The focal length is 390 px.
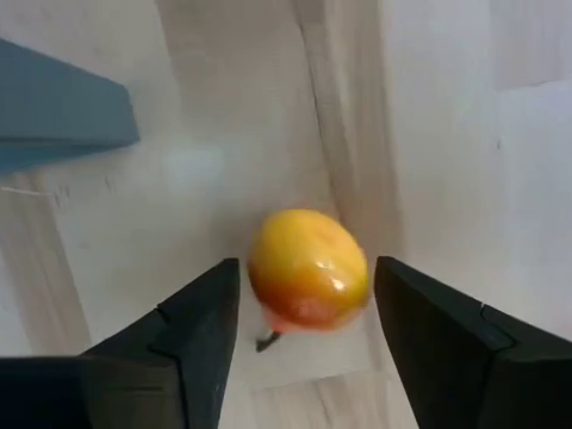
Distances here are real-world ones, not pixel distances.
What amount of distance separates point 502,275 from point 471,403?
6.7cm

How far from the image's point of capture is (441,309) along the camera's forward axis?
0.241 feet

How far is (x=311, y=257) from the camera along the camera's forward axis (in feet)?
0.304

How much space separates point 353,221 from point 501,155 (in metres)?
0.047

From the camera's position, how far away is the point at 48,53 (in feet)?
0.344

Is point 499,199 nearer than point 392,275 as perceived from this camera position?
No

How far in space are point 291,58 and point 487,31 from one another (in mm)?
55

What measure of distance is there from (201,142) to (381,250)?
0.062 metres

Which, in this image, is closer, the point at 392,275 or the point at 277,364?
the point at 392,275

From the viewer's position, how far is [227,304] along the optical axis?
0.293 feet

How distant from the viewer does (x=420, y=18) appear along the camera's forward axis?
0.106m

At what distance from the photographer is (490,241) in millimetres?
118

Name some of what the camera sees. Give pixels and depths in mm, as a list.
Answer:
- yellow-orange toy fruit [309,268]: 92 mm

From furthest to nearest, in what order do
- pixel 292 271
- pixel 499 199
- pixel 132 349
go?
1. pixel 499 199
2. pixel 292 271
3. pixel 132 349

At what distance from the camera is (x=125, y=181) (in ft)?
0.366

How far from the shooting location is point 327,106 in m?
0.109

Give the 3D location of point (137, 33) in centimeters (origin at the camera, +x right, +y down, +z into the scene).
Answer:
(-4.0, -4.9, 10.4)

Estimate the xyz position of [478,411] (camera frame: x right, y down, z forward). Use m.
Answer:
(0.031, 0.032, 0.063)
